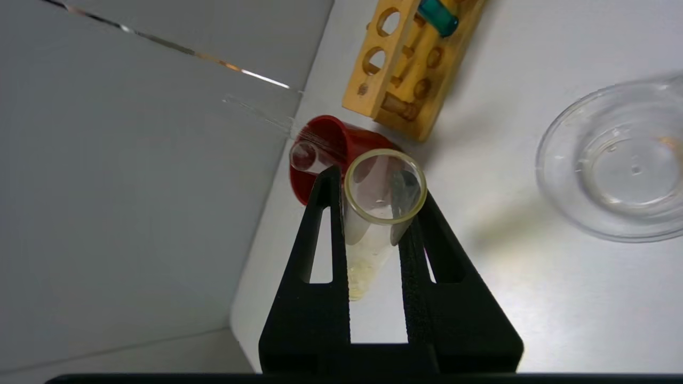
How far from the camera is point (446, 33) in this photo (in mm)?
302

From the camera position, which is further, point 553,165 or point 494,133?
point 494,133

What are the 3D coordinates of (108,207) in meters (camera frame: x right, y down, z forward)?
(-0.264, 0.020, 0.393)

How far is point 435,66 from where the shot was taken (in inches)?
12.44

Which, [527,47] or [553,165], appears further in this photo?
[527,47]

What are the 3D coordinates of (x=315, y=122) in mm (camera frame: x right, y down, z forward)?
(-20, -60, 309)

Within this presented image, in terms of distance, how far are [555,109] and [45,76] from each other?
435 mm

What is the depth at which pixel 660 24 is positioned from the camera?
0.699 feet

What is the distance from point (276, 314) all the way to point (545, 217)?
0.787 ft

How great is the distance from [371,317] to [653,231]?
24.1cm

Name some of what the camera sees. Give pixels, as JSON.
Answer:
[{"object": "yellow tube", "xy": [381, 205]}]

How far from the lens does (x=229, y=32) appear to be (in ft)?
1.273

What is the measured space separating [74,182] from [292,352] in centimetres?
40.2

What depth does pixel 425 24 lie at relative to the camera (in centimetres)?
32.6

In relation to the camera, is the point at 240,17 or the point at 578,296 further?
the point at 240,17

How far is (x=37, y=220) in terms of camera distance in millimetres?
356

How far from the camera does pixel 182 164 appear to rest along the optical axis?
422 mm

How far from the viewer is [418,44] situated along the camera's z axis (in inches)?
12.89
